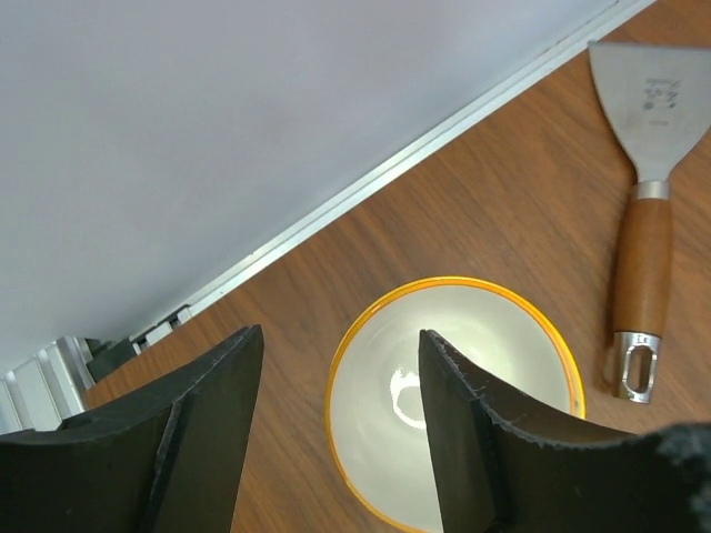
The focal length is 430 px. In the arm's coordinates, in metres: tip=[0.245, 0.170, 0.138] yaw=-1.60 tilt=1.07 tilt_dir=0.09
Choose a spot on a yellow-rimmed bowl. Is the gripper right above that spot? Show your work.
Yellow-rimmed bowl: pixel (376, 430)
Spot straight below the gripper: (362, 347)
Offset right in the image: about 0.001 m
Offset up in the image: about -0.039 m
Image right, in the arm's axes = (cos(yaw), sin(yaw)) = (cos(-1.60), sin(-1.60)) = (-0.029, -1.000)
Image up, in the arm's axes = (-sin(yaw), cos(yaw)) = (1.000, -0.029)
Move = offset right * image right + offset up * image up = 0.001 * (-0.029, -1.000) + (-0.039) * (1.000, -0.029) = (-0.039, 0.000) m
New position = tip + move = (0.245, 0.170) + (-0.039, 0.000) = (0.206, 0.170) m
Distance to move = sqrt((-0.039)^2 + 0.000^2) = 0.039 m
Lined up (within 0.02 m)? 0.039 >= 0.02, so no
